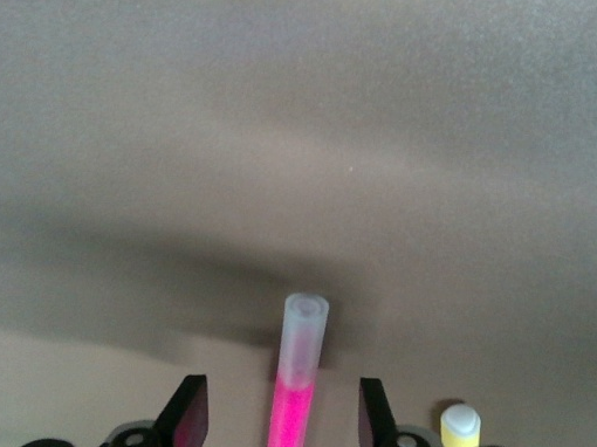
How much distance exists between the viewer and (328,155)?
5.49 inches

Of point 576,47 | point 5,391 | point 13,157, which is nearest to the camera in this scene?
point 576,47

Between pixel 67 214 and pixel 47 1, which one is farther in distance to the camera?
pixel 67 214

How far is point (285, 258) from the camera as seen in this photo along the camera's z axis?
0.517 feet

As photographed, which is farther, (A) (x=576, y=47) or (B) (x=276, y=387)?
(B) (x=276, y=387)

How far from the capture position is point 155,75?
5.18 inches

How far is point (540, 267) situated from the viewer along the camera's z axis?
15.3 centimetres

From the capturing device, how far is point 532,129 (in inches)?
5.17

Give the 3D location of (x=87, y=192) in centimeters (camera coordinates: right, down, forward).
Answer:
(-6.9, -1.0, 15.0)

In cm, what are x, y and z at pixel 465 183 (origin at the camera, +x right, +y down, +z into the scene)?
(5.2, -1.2, 14.0)

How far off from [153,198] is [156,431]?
7.1cm

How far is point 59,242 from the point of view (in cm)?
16.0

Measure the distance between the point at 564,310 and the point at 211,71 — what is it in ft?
0.48

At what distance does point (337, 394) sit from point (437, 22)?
143mm

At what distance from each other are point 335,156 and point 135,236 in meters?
0.07

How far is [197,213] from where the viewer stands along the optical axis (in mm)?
152

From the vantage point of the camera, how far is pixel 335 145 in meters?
0.14

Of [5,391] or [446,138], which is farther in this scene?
[5,391]

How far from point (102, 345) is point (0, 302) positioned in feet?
0.13

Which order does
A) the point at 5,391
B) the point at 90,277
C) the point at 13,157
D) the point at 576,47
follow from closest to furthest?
the point at 576,47, the point at 13,157, the point at 90,277, the point at 5,391

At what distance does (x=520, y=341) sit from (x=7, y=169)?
190 mm

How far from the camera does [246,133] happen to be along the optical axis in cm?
13.8

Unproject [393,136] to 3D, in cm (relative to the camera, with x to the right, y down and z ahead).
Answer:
(2.8, -2.6, 13.5)
